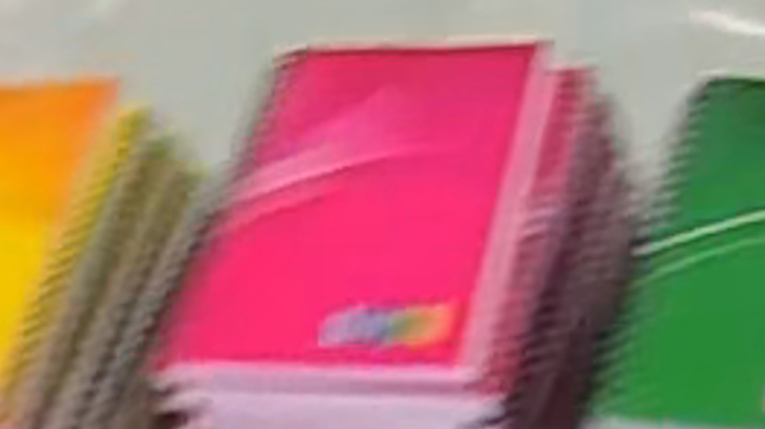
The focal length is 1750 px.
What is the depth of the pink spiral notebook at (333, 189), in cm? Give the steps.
Edge pixels: (163, 362), (545, 46)
Real size ≈ 13.8 cm
Size in the image = sqrt((545 - 163)^2 + (362 - 46)^2) = 496 px
Distance from the camera = focal length * real size / size in the image = 1750 * 13.8 / 496 = 48.7 cm
